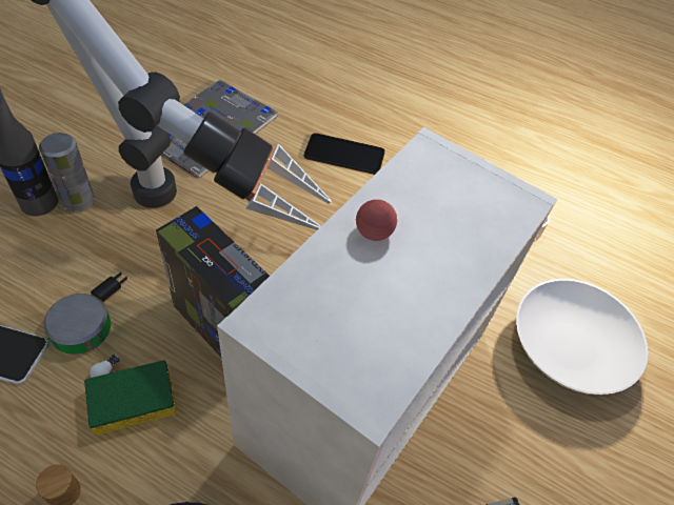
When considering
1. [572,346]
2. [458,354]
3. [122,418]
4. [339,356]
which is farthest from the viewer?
[572,346]

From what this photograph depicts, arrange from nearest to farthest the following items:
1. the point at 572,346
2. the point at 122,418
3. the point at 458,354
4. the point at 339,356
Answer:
the point at 339,356, the point at 458,354, the point at 122,418, the point at 572,346

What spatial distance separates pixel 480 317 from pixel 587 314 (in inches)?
11.56

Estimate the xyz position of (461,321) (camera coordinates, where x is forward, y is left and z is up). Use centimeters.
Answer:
(59.0, -12.0, -6.6)

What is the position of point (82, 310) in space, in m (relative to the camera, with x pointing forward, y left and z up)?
(0.871, 0.361, -0.083)

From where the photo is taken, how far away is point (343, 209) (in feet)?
2.17

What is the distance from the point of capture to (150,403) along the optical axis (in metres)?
0.80

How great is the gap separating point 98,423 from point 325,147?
626 mm

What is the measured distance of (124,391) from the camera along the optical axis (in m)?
0.81

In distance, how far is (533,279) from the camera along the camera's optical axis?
3.339ft

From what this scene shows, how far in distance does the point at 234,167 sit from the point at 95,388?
345 millimetres

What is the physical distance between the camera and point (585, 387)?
0.88 metres

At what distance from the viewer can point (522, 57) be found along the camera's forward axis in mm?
1401

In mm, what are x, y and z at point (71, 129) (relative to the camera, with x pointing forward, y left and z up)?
(1137, 493, 227)

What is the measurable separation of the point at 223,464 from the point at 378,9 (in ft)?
3.67

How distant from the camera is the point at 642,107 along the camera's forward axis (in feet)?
4.35

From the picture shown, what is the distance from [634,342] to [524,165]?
40.8 cm

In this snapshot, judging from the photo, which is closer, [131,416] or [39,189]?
[131,416]

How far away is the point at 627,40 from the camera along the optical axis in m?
1.48

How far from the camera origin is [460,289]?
612 millimetres

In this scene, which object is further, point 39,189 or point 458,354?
point 39,189

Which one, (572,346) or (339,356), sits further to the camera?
(572,346)

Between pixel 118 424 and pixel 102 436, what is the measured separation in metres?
0.03
